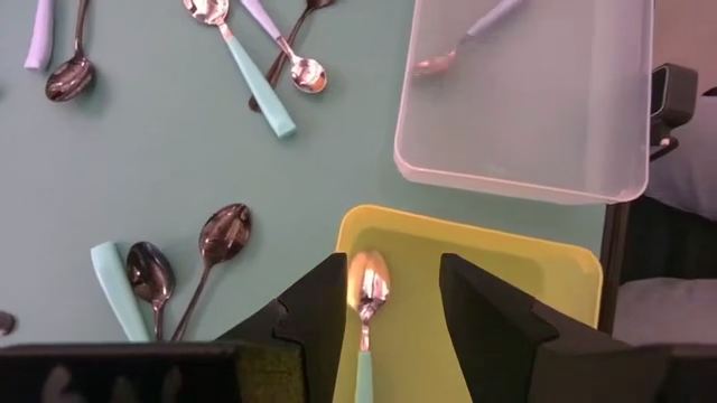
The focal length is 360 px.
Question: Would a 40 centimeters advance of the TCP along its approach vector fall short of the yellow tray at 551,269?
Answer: No

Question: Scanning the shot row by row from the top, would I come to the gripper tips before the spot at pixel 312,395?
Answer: Yes.

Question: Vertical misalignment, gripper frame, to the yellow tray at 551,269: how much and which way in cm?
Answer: Around 10 centimeters down, I think.

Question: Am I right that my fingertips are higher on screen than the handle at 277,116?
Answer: No.

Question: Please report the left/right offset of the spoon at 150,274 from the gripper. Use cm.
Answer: Probably 19 centimeters to the left.

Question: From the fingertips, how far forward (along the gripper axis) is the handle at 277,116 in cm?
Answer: I'd say 23 centimeters.

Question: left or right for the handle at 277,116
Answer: Left.

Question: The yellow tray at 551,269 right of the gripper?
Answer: Yes

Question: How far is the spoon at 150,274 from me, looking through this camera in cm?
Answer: 30 centimeters, roughly.

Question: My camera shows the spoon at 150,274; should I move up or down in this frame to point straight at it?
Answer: Down, as the camera sees it.

